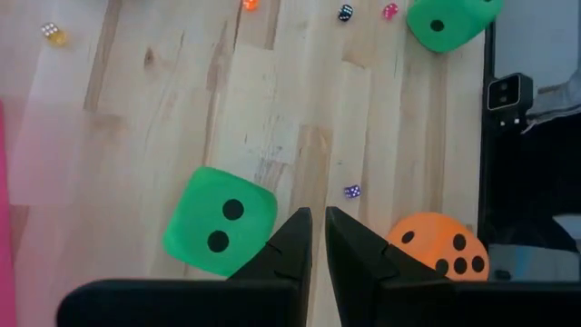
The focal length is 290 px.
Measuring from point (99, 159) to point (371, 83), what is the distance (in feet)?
1.055

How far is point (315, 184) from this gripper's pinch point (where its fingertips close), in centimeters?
23.5

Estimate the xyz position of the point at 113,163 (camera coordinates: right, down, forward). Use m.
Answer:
(-0.176, -0.002, 0.286)

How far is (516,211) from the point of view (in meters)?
0.428

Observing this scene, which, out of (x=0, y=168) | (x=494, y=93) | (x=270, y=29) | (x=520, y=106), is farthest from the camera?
(x=494, y=93)

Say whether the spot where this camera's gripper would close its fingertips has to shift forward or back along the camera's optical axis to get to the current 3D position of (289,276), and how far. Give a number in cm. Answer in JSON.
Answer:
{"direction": "back", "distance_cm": 5.0}

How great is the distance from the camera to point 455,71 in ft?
1.387

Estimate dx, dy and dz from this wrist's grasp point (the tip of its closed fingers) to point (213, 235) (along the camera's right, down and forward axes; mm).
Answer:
(-72, 35, 120)

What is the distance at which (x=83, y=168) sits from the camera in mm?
278

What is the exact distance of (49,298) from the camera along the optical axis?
0.261 metres

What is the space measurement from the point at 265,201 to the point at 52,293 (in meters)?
0.212

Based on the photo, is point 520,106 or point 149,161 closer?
point 149,161

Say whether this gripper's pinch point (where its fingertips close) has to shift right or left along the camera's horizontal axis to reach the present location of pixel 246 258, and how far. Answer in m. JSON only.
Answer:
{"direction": "left", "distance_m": 0.047}

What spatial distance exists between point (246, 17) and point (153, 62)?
0.117 metres

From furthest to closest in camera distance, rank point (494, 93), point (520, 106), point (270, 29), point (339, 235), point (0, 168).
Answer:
point (494, 93) → point (520, 106) → point (270, 29) → point (0, 168) → point (339, 235)

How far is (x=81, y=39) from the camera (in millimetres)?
288

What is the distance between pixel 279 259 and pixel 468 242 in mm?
302

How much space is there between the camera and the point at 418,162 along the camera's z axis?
1.272ft

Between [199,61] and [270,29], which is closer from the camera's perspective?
[199,61]

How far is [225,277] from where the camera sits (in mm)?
241

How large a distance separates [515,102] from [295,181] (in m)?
0.311

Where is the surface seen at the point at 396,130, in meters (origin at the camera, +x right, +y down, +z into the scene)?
(0.135, -0.047, 0.383)

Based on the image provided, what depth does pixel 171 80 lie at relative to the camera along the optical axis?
309 millimetres

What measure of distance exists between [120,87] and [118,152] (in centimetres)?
6.6

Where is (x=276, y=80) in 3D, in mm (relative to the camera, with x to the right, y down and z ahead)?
(-19, -100, 343)

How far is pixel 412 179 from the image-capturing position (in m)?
0.383

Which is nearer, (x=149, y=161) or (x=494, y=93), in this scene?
(x=149, y=161)
